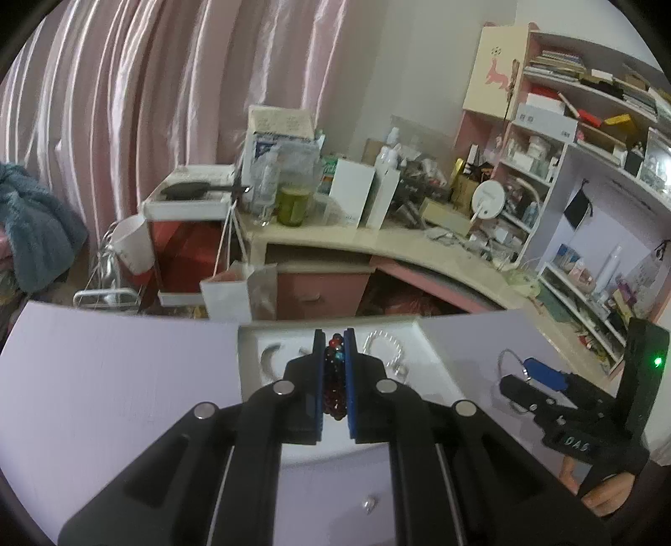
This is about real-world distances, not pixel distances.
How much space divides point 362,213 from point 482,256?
487mm

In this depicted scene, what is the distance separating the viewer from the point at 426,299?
1.034 metres

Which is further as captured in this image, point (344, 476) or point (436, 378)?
point (436, 378)

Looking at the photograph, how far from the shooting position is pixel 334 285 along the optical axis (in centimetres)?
79.0

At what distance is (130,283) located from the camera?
0.542 metres

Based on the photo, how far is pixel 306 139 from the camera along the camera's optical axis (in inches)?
26.82

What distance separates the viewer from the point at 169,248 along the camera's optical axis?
536mm

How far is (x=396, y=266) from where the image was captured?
75.8 cm

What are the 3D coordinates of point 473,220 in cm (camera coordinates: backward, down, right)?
(-92.5, -22.0, 56.4)

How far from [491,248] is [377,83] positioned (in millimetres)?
793

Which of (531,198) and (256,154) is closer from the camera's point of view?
(256,154)

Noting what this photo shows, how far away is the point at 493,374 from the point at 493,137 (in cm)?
124.0

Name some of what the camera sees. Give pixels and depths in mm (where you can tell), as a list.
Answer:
- paper bag (238, 289): 554 mm
- dark red bead bracelet (334, 378)
- white jewelry tray (251, 336): 333 mm

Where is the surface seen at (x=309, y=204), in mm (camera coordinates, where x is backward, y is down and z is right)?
(-698, -195, -71)

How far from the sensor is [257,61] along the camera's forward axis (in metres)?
0.628

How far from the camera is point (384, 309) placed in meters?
1.106

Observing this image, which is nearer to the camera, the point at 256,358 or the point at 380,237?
the point at 256,358

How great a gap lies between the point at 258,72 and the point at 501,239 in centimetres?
113.2
